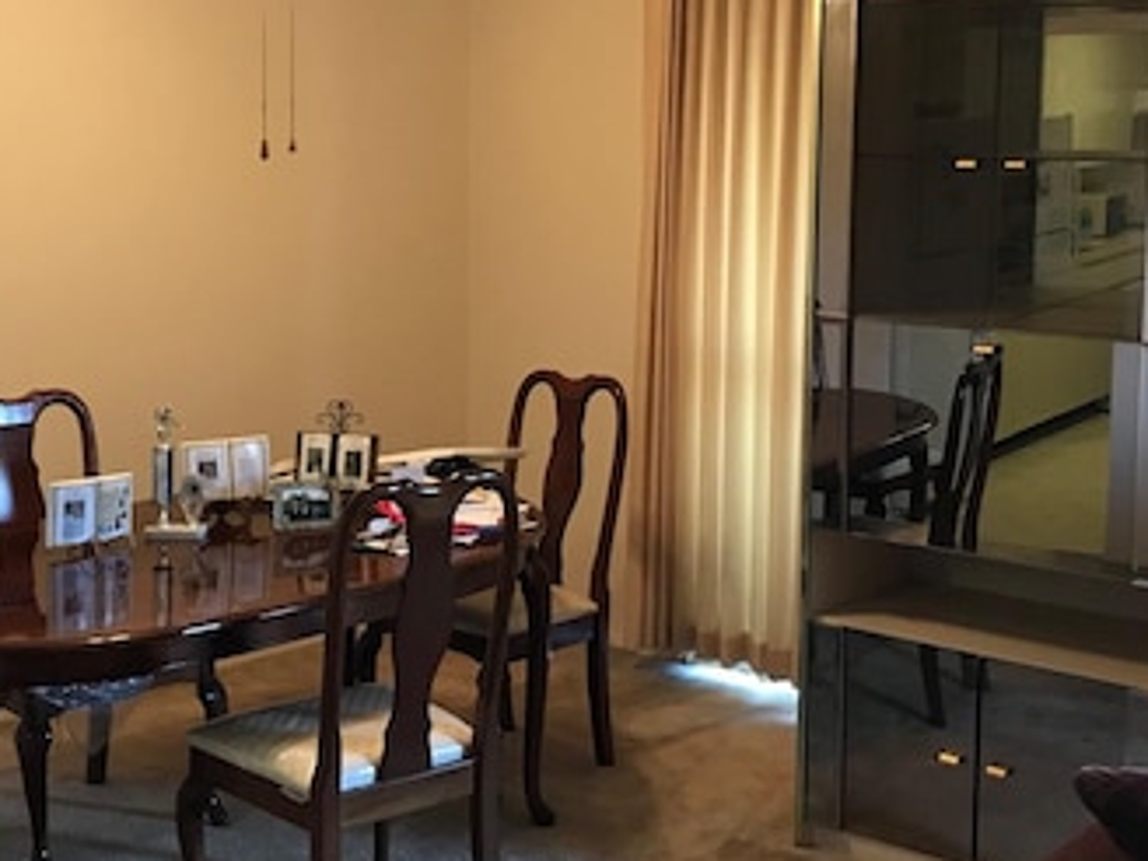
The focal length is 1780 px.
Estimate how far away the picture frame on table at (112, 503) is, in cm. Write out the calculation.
Edge pixels: (113, 473), (115, 540)
Real size: about 14.1 cm
Apparent size = sqrt((115 - 113)^2 + (540 - 473)^2) = 67 px
Distance = focal length * real size / apparent size = 1780 * 14.1 / 67 = 374.6 cm
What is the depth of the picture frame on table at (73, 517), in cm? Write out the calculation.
Edge pixels: (71, 478), (71, 547)
Real size: about 14.0 cm
Apparent size = 547 - 478 = 69 px
Distance = focal length * real size / apparent size = 1780 * 14.0 / 69 = 361.2 cm
